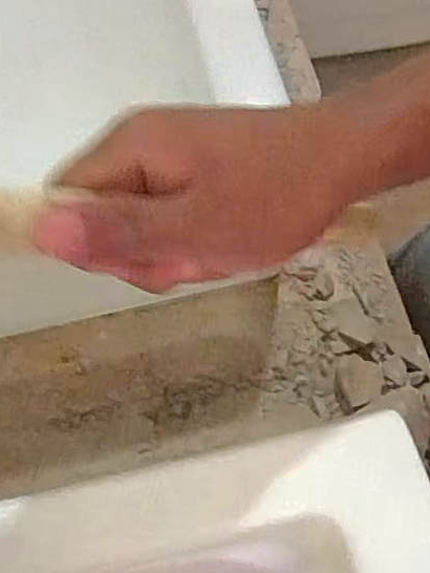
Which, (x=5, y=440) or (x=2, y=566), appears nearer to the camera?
(x=2, y=566)

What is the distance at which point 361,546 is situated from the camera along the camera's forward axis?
11.15 inches

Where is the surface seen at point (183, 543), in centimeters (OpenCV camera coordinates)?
(-1.4, 10.8, 28.2)

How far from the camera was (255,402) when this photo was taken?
458 mm

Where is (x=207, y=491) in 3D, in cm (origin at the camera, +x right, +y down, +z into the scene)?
(-0.4, 8.9, 28.9)

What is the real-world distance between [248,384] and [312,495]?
6.94 inches

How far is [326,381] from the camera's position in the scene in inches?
18.27

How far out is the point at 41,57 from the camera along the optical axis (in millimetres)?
500

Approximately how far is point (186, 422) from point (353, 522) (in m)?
0.183

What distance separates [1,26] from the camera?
50.2 centimetres

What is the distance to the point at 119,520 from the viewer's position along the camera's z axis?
283 millimetres

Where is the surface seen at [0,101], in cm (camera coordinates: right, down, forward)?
(-16.8, -14.5, 48.6)

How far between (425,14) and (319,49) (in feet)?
0.851

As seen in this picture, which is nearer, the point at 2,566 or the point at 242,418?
the point at 2,566

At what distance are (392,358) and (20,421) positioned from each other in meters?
0.268

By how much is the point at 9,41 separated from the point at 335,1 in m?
1.086

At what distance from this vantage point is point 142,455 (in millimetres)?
437

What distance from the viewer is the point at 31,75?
495mm

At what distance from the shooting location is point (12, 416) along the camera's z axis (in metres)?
0.459

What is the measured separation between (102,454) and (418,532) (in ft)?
0.725
